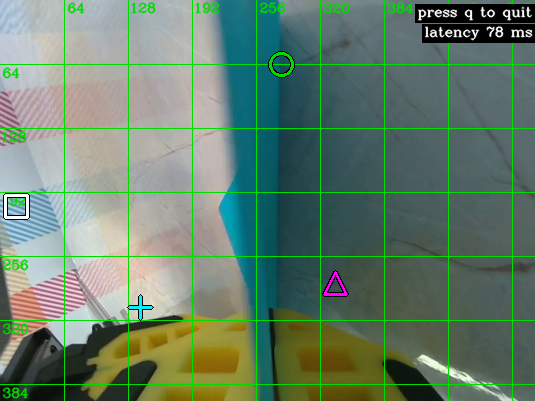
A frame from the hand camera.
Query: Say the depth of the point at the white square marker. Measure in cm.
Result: 58.4 centimeters
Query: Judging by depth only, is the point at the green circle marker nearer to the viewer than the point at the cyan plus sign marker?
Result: yep
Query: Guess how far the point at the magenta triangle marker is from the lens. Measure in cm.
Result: 9.5 centimeters
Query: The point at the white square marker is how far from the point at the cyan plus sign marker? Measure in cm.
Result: 43.8 centimeters
